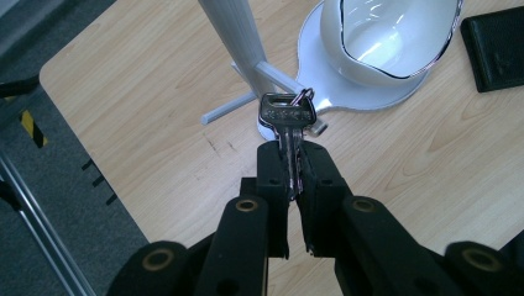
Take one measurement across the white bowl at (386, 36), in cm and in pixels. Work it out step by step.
Actual size ≈ 12.6 cm
Edges: (323, 43), (447, 43)
Size in the image = 447 - 323 = 124 px
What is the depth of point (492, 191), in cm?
30.9
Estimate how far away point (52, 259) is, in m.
1.066
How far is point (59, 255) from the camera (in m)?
1.063
